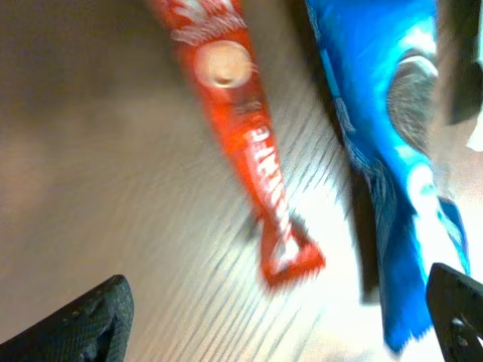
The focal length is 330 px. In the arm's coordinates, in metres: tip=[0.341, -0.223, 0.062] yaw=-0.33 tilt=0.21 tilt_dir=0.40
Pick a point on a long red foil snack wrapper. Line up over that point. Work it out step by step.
Long red foil snack wrapper: pixel (205, 24)
Going straight down, the gripper lands at: (249, 211)
Gap right in the picture ~ -0.016 m
Gap up in the picture ~ 0.082 m
Picture right, in the arm's axes = (cos(yaw), sin(yaw)) = (cos(-0.33), sin(-0.33)) = (0.946, -0.324)
Picture up, in the arm's axes = (-sin(yaw), cos(yaw)) = (0.324, 0.946)
Move = gap right * picture right + gap up * picture up = -0.016 * (0.946, -0.324) + 0.082 * (0.324, 0.946) = (0.011, 0.083) m
New position = tip + move = (0.341, -0.223) + (0.011, 0.083) = (0.352, -0.140) m
Length of the move = sqrt(0.011**2 + 0.083**2) = 0.084 m
Lined up before moving (within 0.02 m)? 0.084 >= 0.02, so no
